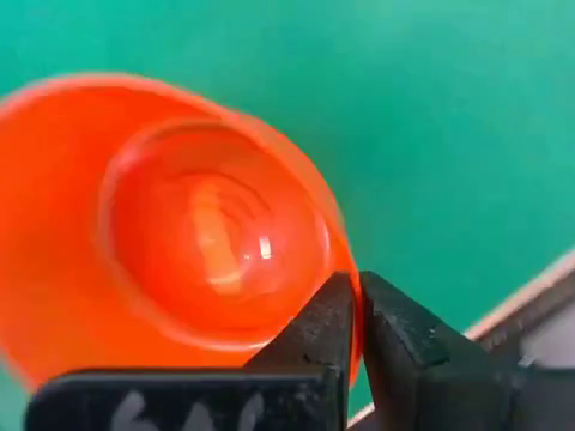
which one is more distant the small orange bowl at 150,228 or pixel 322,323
the small orange bowl at 150,228

